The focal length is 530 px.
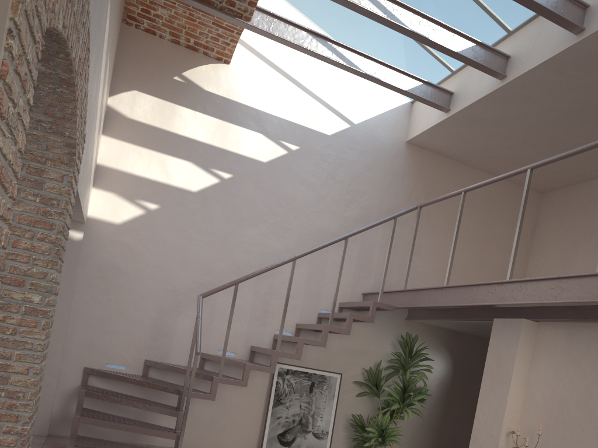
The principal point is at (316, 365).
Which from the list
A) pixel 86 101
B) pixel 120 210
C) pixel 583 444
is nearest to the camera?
pixel 86 101

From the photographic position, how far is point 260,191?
618 cm

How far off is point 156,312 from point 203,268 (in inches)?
28.6

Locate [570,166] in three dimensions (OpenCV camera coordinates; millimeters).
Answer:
(3183, -2494, 6635)

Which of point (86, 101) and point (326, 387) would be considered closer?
point (86, 101)

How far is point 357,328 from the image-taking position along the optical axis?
6.80 m

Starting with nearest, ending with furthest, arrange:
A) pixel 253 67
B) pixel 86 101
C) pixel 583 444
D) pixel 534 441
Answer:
pixel 86 101 → pixel 583 444 → pixel 534 441 → pixel 253 67

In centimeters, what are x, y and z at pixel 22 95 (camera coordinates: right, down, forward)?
(-90, -83, 162)

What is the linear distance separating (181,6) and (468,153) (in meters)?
3.74

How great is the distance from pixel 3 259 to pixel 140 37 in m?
5.02

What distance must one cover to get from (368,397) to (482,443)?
2.11 metres

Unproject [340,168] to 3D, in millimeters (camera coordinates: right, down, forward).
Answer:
(286, -2431, 6525)

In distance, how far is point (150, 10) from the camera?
5.34 m

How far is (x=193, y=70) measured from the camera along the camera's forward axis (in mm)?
5795

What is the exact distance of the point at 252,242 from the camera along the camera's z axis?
20.3 feet

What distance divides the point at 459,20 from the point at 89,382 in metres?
5.31

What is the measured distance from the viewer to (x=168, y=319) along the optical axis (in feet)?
19.4

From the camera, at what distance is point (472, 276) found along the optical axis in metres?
7.39

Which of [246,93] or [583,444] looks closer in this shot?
[583,444]

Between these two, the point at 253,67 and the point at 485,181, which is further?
the point at 253,67

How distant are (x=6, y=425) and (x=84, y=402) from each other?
7.76 ft

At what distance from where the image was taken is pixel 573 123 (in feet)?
18.4

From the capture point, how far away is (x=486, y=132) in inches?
242
